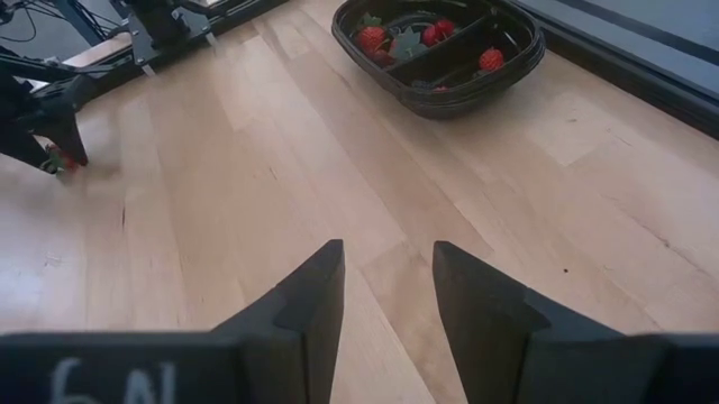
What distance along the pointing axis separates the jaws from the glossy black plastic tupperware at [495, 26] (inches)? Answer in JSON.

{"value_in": 12.6}

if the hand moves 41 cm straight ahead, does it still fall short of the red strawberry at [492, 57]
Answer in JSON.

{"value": false}

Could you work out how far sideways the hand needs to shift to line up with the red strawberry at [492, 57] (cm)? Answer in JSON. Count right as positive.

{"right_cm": 12.1}

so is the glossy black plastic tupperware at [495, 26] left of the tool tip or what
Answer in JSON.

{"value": false}

